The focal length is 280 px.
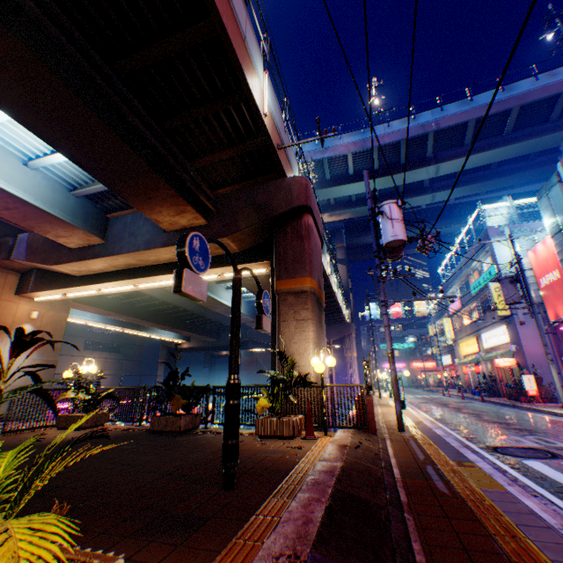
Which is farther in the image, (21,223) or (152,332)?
(152,332)

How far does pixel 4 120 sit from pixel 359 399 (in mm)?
13400

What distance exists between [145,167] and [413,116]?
30.1 metres

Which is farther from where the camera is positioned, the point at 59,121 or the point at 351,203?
the point at 351,203

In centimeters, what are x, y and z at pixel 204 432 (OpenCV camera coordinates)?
(-219, 429, 800)

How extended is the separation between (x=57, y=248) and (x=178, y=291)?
14801 mm

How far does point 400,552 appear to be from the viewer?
260 centimetres

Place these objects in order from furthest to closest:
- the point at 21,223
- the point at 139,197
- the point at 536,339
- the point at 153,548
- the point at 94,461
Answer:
the point at 536,339 > the point at 21,223 > the point at 139,197 > the point at 94,461 > the point at 153,548

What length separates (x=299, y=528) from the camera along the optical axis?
263cm

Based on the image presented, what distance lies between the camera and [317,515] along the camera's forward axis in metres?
2.86

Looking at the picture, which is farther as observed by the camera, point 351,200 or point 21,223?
point 351,200

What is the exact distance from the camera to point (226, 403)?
4148mm

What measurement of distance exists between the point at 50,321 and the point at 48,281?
3650 mm

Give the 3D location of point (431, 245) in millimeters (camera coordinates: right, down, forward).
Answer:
(5353, -1272, 10047)

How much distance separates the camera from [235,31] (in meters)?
7.20

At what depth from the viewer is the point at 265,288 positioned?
20.2 m

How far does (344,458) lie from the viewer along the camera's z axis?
4.98 meters

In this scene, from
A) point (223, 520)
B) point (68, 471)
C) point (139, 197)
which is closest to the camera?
point (223, 520)

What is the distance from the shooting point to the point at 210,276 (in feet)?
44.3

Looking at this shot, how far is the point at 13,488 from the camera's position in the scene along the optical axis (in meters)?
3.92

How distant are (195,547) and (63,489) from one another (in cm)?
269

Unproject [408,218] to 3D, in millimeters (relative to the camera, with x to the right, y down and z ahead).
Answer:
(20560, -10173, 45531)

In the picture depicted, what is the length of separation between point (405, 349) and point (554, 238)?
5539 cm
